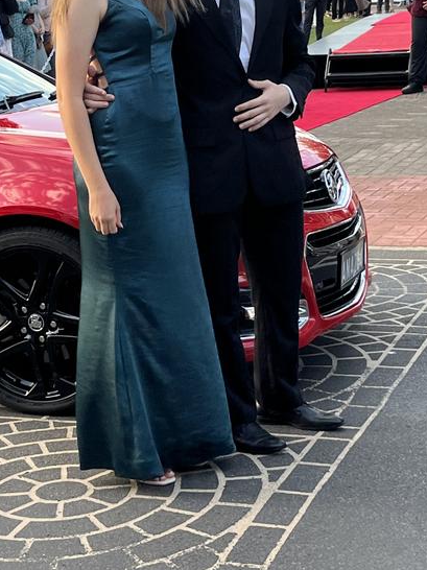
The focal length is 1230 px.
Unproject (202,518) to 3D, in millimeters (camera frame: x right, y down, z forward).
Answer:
(-37, 738, 3925)

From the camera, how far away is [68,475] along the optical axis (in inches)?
171

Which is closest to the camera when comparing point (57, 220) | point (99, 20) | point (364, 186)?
point (99, 20)

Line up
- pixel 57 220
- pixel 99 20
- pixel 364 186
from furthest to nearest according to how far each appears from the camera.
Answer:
pixel 364 186, pixel 57 220, pixel 99 20

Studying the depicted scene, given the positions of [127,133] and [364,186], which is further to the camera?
[364,186]

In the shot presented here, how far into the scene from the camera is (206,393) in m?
4.13

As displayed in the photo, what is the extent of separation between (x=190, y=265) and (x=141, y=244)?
0.19 metres

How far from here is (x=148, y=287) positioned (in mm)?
3997

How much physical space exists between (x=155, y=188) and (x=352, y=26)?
20.3 m

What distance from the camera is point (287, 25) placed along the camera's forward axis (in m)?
4.28

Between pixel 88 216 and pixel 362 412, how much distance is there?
4.86 ft

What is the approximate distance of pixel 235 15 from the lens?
13.5 feet

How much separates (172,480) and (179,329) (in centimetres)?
54

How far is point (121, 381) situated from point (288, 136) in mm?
1045

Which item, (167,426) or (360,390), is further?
(360,390)

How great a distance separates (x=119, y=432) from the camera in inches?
161

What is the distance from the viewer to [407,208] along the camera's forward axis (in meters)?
8.93

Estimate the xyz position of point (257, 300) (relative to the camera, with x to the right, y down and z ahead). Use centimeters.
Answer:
(16, 6, 455)

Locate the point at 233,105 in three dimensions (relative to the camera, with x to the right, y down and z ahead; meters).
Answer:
(0.07, -0.60, 4.12)

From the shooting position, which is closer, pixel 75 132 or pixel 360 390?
pixel 75 132

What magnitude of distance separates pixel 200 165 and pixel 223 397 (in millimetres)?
791

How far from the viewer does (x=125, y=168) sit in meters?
3.92

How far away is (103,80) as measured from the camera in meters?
3.88
